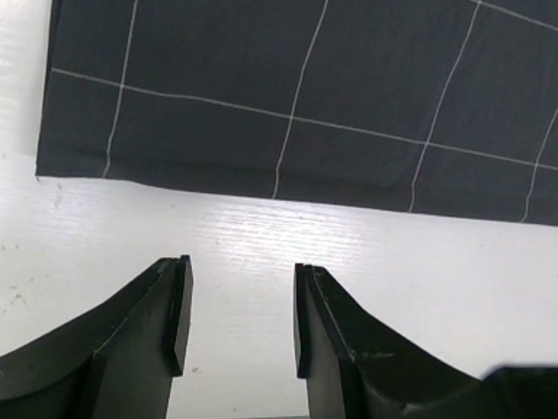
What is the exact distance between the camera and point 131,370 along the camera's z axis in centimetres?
9.9

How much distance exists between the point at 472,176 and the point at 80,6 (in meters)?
0.270

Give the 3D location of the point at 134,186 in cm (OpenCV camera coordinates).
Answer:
(-8.2, -1.3, 32.0)

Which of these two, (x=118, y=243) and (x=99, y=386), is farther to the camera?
(x=118, y=243)

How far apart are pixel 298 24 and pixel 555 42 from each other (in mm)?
180

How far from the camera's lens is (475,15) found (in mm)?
344

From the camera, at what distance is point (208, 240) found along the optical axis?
13.80 inches

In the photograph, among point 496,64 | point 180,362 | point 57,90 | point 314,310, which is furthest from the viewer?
point 496,64

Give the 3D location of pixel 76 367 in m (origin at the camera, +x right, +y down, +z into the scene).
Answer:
(-0.028, 0.022, 0.079)

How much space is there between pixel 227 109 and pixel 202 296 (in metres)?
0.123

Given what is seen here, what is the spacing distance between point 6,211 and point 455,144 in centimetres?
27.7

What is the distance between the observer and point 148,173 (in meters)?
0.312

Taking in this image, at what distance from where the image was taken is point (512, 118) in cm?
38.8

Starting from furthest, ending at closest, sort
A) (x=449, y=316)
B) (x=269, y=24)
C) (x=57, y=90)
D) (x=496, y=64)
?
(x=449, y=316) → (x=496, y=64) → (x=269, y=24) → (x=57, y=90)

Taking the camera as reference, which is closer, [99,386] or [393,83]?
[99,386]

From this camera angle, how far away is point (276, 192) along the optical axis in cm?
34.4

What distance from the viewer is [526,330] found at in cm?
49.2

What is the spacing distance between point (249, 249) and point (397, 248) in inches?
4.33

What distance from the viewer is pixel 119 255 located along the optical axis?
33.4 cm

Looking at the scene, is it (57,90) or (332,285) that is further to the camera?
(57,90)

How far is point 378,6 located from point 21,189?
22.0cm

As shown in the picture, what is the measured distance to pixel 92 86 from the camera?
28.5cm

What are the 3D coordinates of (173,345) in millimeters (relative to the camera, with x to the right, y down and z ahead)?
(-25, 33, 137)
